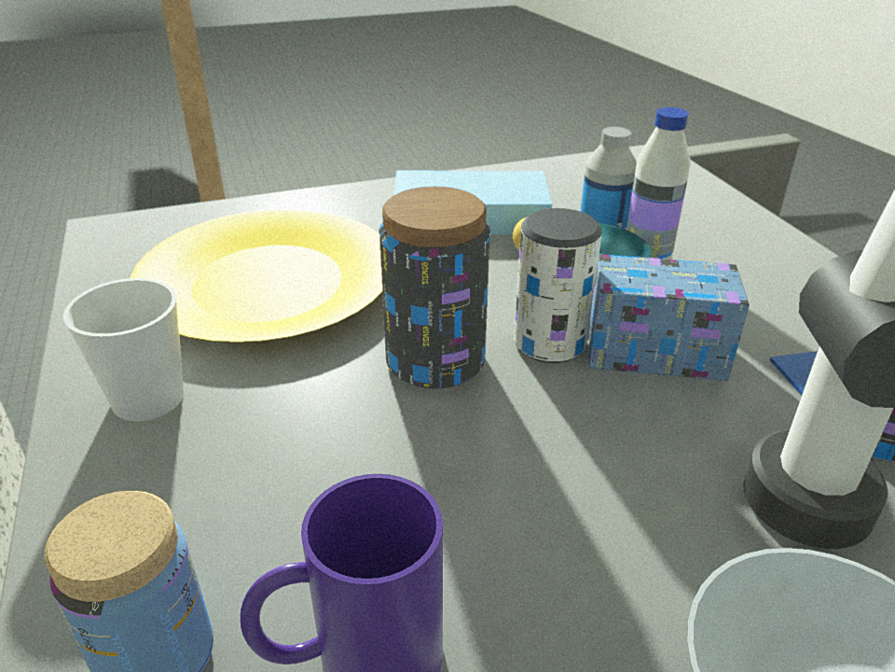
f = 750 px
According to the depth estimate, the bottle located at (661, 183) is 73.9 cm from the camera.
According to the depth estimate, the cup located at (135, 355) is 55.7 cm from the camera.
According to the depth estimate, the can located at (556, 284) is 61.4 cm from the camera.
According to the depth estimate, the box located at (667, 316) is 61.7 cm from the camera.
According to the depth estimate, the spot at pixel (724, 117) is 324.0 cm from the camera.
